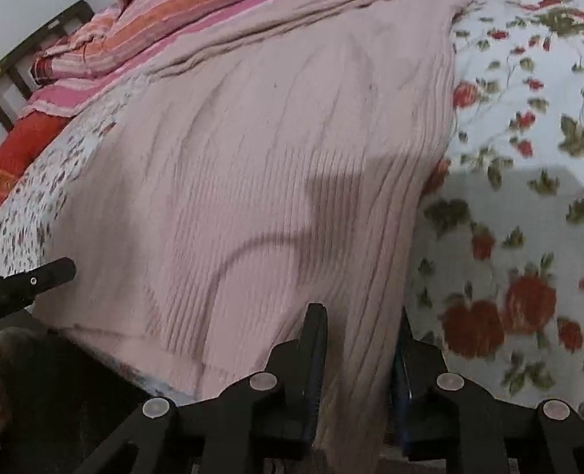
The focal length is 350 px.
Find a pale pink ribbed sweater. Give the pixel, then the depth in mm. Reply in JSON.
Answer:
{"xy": [262, 181], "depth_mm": 163}

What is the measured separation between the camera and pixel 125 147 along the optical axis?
0.28 metres

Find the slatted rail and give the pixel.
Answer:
(5, 78)

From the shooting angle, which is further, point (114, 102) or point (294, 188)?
point (114, 102)

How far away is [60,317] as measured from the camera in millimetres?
241

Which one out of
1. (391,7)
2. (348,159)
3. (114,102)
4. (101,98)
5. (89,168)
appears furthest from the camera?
(101,98)

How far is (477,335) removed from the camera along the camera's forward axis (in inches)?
3.96

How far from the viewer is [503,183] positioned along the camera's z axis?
104 mm

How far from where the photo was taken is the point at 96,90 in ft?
2.44

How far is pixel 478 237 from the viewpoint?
0.11 meters

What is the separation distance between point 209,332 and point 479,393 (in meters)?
0.12

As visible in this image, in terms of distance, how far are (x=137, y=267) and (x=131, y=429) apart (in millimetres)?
151

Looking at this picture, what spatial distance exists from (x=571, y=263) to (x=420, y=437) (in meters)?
0.07

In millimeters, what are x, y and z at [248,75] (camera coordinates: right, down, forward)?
(-33, -109, 222)

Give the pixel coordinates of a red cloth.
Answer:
[17, 158]

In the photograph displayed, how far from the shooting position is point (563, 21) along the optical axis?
116 millimetres

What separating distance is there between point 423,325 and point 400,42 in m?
0.14

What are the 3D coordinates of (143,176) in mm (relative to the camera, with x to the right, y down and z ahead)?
(-105, -41, 229)

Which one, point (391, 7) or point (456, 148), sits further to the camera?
point (391, 7)

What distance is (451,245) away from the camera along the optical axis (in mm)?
112
